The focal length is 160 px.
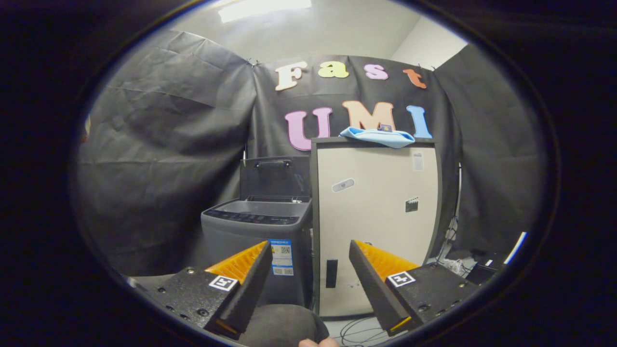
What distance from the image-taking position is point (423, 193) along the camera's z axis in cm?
35.5

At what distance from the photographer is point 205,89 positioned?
57.1 centimetres

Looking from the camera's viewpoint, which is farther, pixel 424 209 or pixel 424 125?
pixel 424 125

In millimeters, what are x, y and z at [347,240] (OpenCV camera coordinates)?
(91, 181, 375)

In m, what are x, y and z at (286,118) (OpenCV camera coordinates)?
(-0.160, -0.442, 0.912)

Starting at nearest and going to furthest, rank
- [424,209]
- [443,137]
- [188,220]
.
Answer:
[424,209]
[188,220]
[443,137]

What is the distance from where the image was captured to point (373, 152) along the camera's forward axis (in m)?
0.361

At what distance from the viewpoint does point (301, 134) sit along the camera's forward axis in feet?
3.007

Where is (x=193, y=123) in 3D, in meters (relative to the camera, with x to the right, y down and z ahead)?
(-0.580, -0.315, 0.562)

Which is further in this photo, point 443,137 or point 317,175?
point 443,137

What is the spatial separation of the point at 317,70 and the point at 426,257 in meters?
1.338

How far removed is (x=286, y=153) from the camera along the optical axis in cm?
93.2

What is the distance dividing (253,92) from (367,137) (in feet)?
3.187

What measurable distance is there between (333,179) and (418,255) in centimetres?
39.5

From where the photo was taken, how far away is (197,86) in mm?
521

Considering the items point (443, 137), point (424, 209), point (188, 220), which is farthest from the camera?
point (443, 137)

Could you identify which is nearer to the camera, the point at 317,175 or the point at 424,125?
the point at 317,175

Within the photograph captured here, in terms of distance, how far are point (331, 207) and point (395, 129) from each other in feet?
2.504

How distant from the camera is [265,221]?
413mm

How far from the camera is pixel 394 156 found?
35.7 centimetres

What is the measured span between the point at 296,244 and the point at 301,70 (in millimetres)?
1205

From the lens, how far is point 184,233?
1.803 feet

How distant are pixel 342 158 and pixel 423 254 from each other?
0.440 meters
